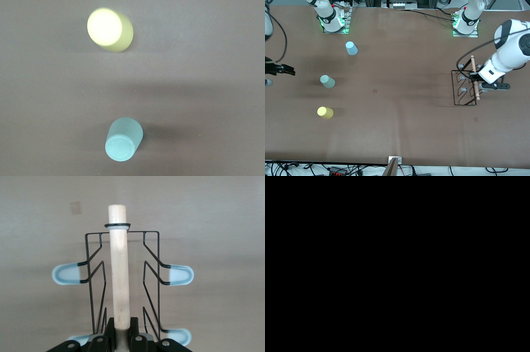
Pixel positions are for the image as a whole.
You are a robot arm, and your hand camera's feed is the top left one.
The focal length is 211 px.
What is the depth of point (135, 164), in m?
0.498
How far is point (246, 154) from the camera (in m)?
0.485
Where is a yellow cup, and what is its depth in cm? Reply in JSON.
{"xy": [110, 29], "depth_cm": 33.2}
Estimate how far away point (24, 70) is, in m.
0.440
